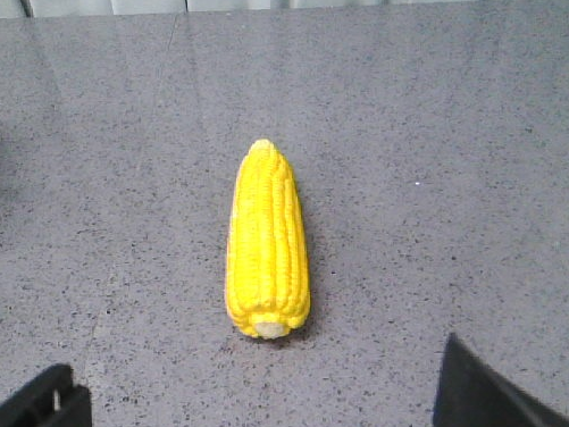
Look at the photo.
(1) Measure how far the corn at pixel x=268, y=289 is from the gripper's fingertips. Round it. Reply in plain English.
Solution: Around 8 in, I'd say.
